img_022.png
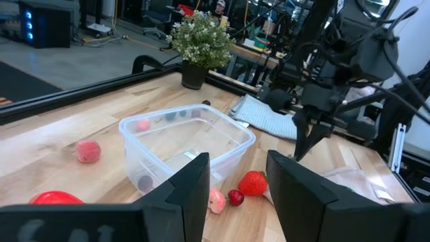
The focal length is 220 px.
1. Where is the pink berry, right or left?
left
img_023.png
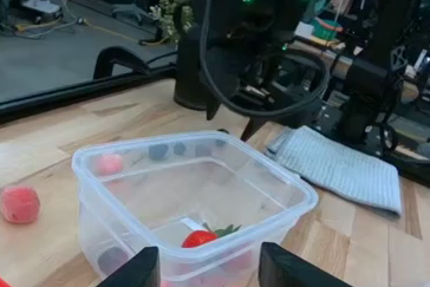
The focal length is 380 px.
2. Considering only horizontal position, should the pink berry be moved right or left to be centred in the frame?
right
